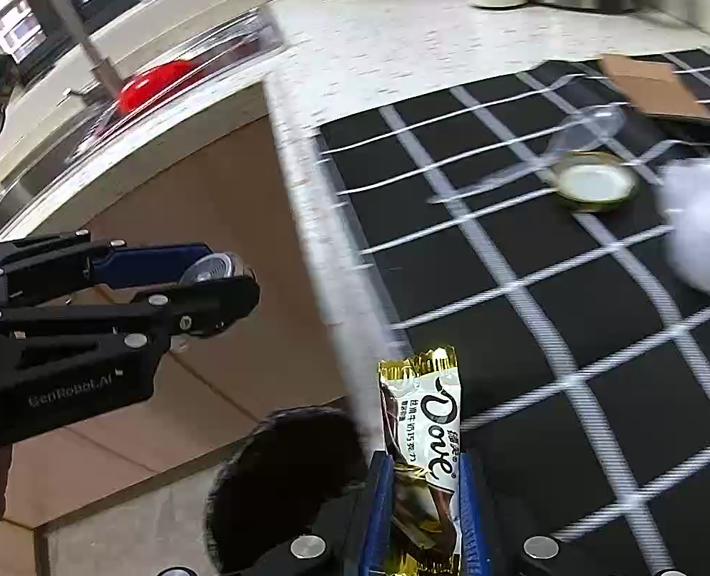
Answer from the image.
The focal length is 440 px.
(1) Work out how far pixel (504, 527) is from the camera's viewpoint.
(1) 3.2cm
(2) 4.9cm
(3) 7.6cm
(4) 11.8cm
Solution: 3
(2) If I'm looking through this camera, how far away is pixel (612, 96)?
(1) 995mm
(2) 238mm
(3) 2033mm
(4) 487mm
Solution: 2
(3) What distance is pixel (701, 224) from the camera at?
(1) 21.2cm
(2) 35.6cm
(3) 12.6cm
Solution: 3
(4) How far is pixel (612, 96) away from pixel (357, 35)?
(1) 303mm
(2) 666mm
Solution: 1
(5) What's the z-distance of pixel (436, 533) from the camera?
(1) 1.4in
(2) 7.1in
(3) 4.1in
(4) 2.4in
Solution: 3
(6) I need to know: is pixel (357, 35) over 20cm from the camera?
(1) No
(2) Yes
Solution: 2
